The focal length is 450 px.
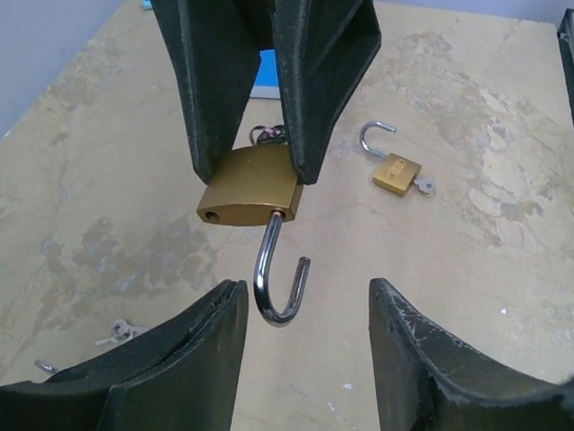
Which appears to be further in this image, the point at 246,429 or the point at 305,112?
the point at 246,429

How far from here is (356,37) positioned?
18.6 centimetres

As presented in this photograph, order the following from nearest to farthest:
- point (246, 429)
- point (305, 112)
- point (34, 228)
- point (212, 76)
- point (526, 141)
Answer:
point (305, 112)
point (212, 76)
point (246, 429)
point (34, 228)
point (526, 141)

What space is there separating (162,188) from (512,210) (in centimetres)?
39.2

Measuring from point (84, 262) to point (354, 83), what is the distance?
0.384m

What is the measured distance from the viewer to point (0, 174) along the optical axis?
0.556 meters

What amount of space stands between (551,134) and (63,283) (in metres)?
0.583

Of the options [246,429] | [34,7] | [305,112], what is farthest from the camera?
[34,7]

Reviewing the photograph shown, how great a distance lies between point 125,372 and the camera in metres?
0.076

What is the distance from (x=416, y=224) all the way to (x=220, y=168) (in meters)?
0.342

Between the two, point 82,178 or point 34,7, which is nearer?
point 82,178

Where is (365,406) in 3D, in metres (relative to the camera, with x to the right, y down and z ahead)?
(0.066, 0.159, 0.372)

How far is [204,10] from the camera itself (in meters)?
0.175

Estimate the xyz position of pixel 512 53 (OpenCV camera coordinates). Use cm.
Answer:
(33.7, -24.3, 64.4)

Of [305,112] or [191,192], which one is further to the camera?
[191,192]

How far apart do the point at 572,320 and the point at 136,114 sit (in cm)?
55.4

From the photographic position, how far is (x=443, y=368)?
0.244 feet

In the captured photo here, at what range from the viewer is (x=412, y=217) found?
481 mm

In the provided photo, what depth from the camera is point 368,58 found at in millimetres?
188

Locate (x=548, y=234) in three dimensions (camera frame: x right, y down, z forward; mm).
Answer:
(279, 20, 458)

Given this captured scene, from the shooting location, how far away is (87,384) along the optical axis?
0.067m

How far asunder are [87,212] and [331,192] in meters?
0.266

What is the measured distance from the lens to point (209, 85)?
176 mm
